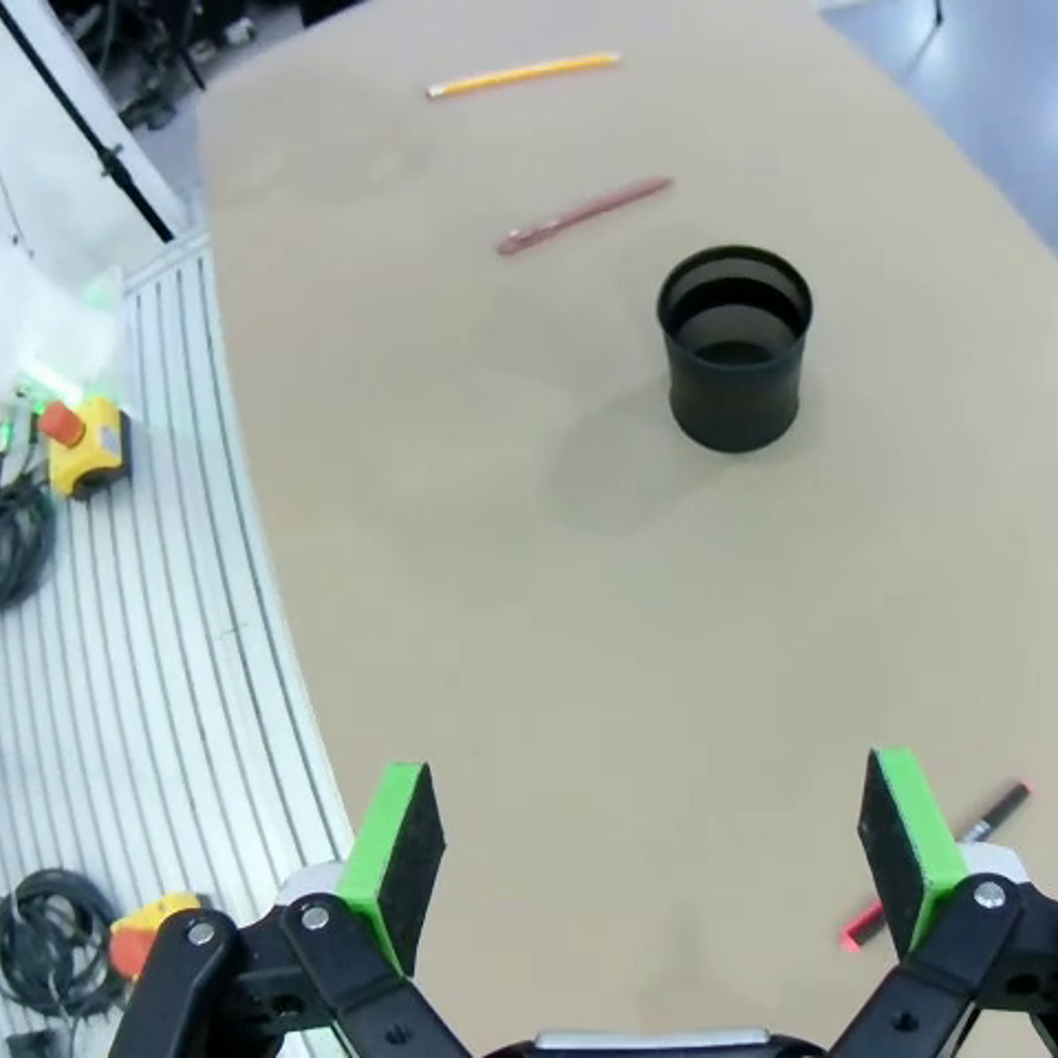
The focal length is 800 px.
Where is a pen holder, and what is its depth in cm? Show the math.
Location: (732, 307)
Endpoints: (733, 247), (733, 450)
Size in pixels = 450 − 247 = 203 px
Real size ≈ 12.1 cm
Distance from the camera = focal length × real size / size in pixels = 800 × 12.1 / 203 = 47.7 cm
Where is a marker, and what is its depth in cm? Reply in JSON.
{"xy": [865, 926], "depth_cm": 38.3}
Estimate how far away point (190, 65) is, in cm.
183.5
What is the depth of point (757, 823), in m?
0.416
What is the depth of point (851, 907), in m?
0.395
